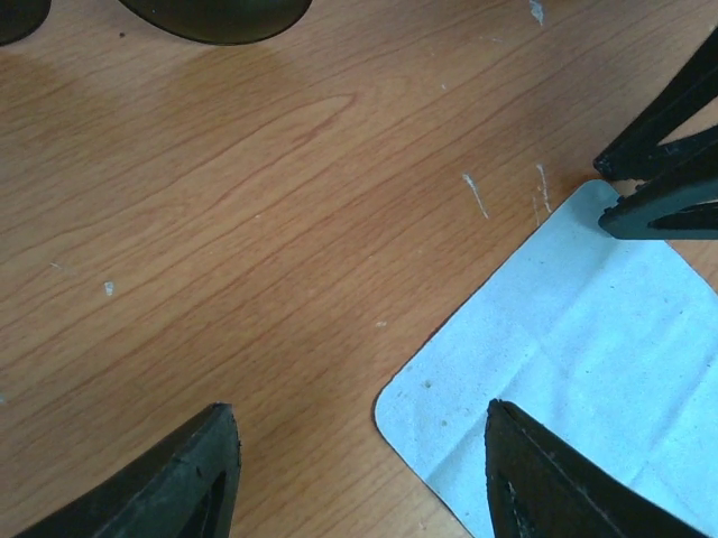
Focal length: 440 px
the surface at column 679, row 252 vs the surface at column 338, row 219 closest - the surface at column 338, row 219
the surface at column 291, row 64 vs the surface at column 453, row 491 closest - the surface at column 453, row 491
the surface at column 448, row 334 vs the surface at column 551, row 188 closest - the surface at column 448, row 334
distance from camera to the surface at column 669, row 373 - 16 cm
spatial distance the surface at column 551, row 188 to the surface at column 453, row 491 - 12 cm
estimated 3D distance, the surface at column 338, row 219 to the surface at column 679, row 252 - 14 cm
the surface at column 291, row 64 distance from the surface at column 448, row 334 - 12 cm
